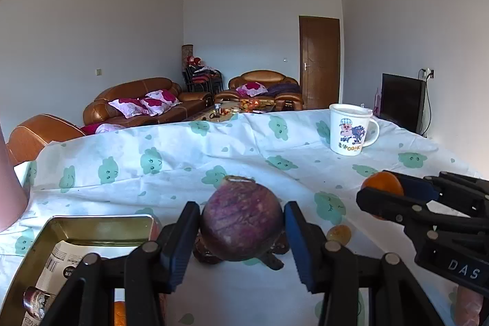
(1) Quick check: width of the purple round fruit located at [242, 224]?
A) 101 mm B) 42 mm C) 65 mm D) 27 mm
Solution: B
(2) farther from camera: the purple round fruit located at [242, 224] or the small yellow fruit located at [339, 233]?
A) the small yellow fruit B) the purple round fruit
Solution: A
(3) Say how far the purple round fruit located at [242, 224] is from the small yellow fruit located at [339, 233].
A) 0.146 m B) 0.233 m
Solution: A
